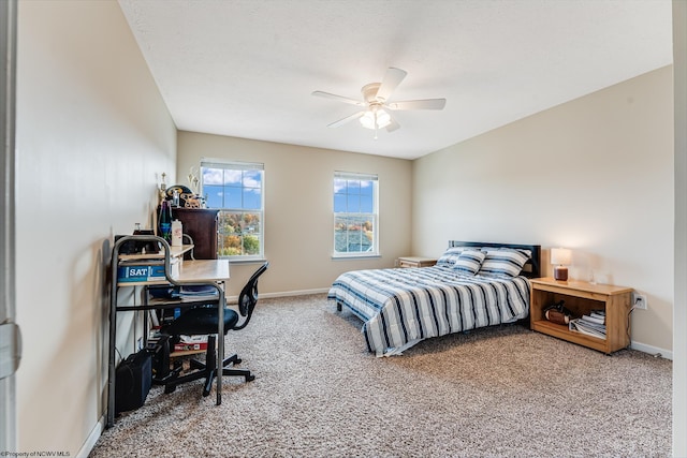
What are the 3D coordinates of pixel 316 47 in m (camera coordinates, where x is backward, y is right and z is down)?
(-2.29, -0.21, -1.41)

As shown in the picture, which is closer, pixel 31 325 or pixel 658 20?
pixel 31 325

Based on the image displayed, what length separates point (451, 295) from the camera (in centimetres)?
294

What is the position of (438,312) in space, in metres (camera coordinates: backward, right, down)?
(-2.84, 0.92, 0.81)

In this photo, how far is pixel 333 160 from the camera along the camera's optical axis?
5160 mm

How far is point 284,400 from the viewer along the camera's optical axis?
196cm

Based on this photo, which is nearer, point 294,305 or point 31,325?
point 31,325

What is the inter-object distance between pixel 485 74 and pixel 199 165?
3829 millimetres

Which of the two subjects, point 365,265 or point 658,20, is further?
point 365,265

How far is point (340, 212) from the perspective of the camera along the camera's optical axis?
529 centimetres

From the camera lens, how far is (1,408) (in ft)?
1.70

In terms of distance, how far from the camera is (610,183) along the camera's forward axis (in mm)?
2959

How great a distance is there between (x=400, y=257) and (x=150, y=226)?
13.3 feet

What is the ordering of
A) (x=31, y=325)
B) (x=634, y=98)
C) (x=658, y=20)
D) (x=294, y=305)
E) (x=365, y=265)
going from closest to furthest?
(x=31, y=325) < (x=658, y=20) < (x=634, y=98) < (x=294, y=305) < (x=365, y=265)

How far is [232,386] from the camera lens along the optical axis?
2137 millimetres

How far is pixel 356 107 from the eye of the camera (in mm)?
3396

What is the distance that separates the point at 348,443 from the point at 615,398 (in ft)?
6.04

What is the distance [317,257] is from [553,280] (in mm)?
3296

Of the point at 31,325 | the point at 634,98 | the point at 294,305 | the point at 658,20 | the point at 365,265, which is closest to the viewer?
the point at 31,325

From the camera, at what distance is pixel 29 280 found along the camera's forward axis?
3.43ft

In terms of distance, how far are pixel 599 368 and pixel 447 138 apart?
3.41 meters

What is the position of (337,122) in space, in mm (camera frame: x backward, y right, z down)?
(-3166, -64, -1144)

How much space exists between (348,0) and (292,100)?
4.92 feet
